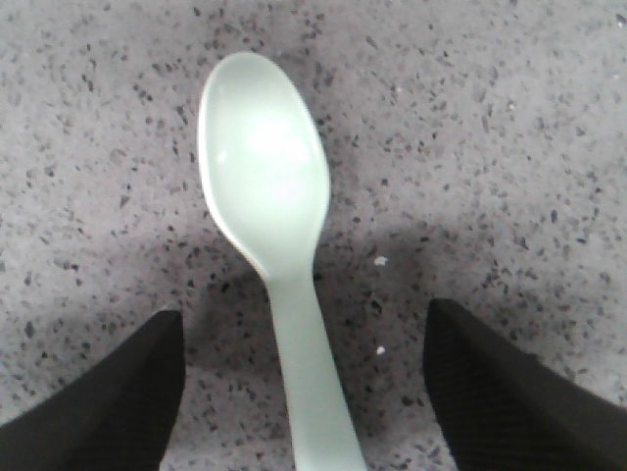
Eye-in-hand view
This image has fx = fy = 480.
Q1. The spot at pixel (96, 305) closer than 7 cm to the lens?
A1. Nope.

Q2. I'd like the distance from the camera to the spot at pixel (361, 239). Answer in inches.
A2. 5.6 in.

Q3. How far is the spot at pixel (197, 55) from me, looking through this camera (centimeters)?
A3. 13.9 cm.

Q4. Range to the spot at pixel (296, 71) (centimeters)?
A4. 14.3 cm.

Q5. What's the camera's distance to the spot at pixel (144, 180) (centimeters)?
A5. 13.5 cm.

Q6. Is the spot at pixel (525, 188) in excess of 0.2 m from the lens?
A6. Nope.

